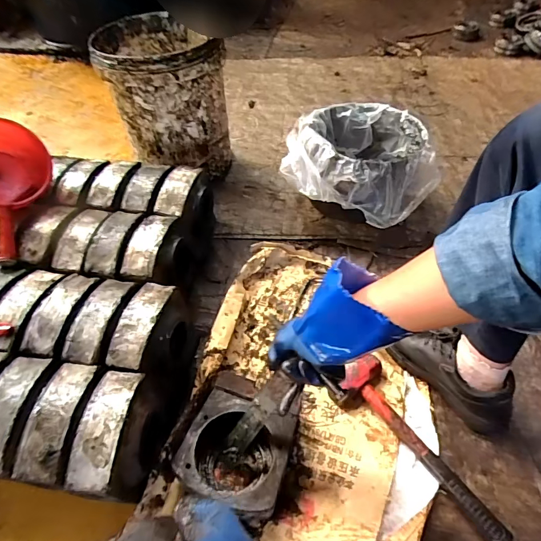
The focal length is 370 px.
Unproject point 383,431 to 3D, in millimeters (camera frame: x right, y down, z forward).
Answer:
(193, 276, 634)

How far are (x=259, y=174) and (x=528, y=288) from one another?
2.819 feet

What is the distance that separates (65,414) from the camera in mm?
498

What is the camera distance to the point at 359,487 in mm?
572

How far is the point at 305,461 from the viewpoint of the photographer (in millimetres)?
602

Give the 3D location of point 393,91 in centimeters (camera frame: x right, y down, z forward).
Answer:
(41.2, -59.9, 123.9)

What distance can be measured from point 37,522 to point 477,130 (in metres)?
1.366

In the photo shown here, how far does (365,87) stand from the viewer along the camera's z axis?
1.271 m

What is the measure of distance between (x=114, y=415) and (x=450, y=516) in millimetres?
527

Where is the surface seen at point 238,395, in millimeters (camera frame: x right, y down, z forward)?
(-53, 208, 618)

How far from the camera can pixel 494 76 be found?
121.6cm

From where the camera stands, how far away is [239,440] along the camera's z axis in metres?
0.584

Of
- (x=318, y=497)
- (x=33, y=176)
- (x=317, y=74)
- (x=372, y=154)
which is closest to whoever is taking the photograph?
(x=318, y=497)

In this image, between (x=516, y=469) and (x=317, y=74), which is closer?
(x=516, y=469)

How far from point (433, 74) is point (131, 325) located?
4.232 ft

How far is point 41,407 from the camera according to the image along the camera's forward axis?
0.503 metres

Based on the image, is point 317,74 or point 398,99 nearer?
point 398,99

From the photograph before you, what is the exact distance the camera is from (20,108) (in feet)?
4.249

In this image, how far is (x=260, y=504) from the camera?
508mm

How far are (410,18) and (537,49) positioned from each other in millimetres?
483

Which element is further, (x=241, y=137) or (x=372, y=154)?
(x=241, y=137)

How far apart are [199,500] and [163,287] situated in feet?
1.451

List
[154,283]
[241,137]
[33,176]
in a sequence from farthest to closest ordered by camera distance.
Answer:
1. [241,137]
2. [33,176]
3. [154,283]
